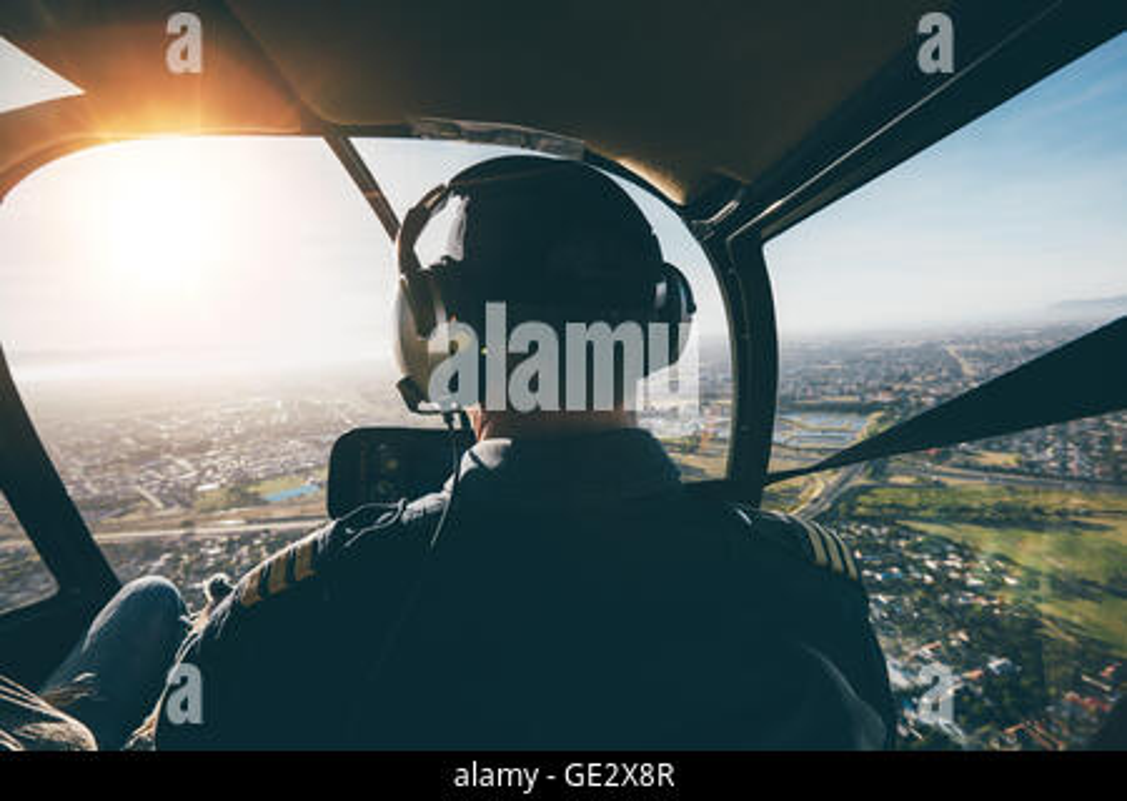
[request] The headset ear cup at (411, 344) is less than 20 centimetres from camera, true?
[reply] no
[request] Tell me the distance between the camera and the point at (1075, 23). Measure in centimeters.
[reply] Roughly 32.4 centimetres from the viewpoint.
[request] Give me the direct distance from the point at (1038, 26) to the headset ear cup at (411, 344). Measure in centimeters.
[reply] About 44.8 centimetres, straight-line.
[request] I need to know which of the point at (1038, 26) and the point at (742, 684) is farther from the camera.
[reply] I'd go with the point at (1038, 26).
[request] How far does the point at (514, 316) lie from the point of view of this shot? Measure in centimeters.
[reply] That's 32.0 centimetres.
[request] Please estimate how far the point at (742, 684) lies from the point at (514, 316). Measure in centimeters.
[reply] 23.3 centimetres
